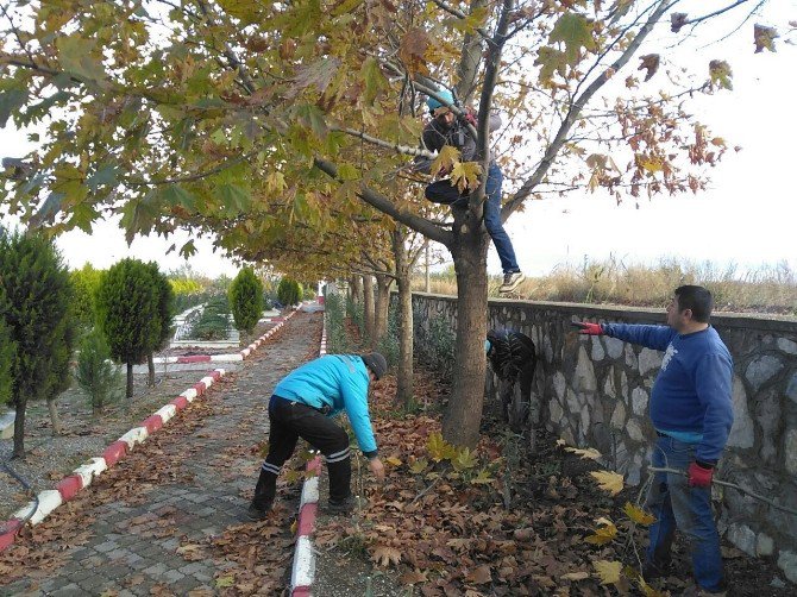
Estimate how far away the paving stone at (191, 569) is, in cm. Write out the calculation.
Edge pixels: (180, 567), (205, 574)
Real size: about 17.7 cm
Apparent size = sqrt((205 - 180)^2 + (574 - 567)^2) = 26 px
Focal length: about 590 px
Distance from the camera = focal length * real size / apparent size = 590 * 17.7 / 26 = 401.7 cm
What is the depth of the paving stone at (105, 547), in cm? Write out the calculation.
Edge pixels: (95, 549), (118, 546)
Real size: about 17.4 cm
Apparent size = sqrt((118 - 95)^2 + (549 - 546)^2) = 23 px
Distance from the camera = focal length * real size / apparent size = 590 * 17.4 / 23 = 446.3 cm
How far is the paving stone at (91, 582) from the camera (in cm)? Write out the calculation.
Edge pixels: (77, 577), (109, 577)
Real size: about 20.3 cm
Apparent size = 109 - 77 = 32 px
Distance from the camera = focal length * real size / apparent size = 590 * 20.3 / 32 = 374.3 cm
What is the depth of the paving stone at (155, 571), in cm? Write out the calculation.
Edge pixels: (148, 575), (166, 565)
Real size: about 13.8 cm
Apparent size = sqrt((166 - 148)^2 + (575 - 565)^2) = 21 px
Distance from the camera = focal length * real size / apparent size = 590 * 13.8 / 21 = 387.7 cm
